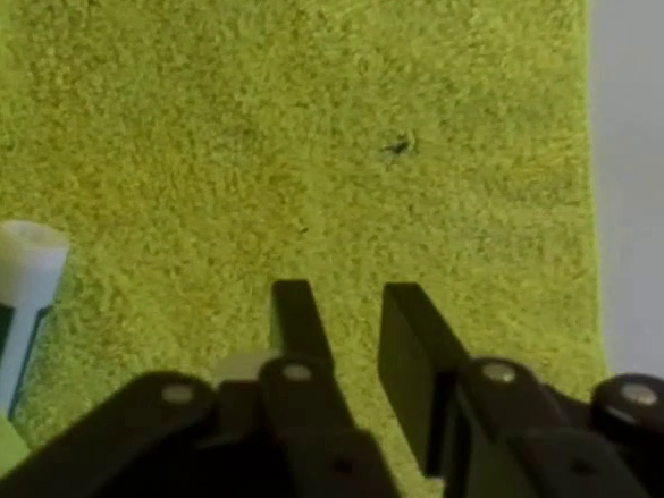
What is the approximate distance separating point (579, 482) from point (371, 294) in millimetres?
147

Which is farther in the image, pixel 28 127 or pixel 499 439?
pixel 28 127

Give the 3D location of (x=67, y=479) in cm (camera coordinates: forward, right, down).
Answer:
(9.8, -3.2, 2.8)

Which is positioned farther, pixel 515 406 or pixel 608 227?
pixel 608 227

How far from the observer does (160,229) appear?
22.0 centimetres

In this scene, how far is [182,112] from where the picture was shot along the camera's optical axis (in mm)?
212

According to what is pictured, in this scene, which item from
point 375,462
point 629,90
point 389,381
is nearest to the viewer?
point 375,462

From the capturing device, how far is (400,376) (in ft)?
0.55

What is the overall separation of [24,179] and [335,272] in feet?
0.30

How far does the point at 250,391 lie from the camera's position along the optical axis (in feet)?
0.43

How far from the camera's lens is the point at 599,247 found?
260mm

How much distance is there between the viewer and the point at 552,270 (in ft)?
0.85

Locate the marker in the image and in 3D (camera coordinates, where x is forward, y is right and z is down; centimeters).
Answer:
[24,264], at (19.6, -7.5, 0.4)

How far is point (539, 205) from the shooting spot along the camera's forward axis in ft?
0.82

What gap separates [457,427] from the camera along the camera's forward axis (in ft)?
0.45

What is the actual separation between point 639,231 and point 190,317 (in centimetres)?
13.4

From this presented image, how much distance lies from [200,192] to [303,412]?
11.3cm

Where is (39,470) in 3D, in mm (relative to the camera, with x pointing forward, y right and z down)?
(99, -36, 27)
